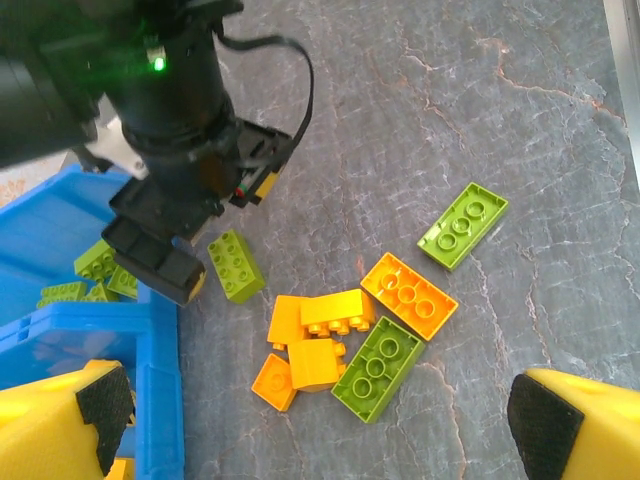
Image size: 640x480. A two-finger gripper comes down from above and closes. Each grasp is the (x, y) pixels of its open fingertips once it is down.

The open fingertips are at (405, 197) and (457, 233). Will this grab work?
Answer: No

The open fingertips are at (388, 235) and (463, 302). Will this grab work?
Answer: No

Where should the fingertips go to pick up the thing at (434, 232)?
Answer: [[434, 212], [494, 250]]

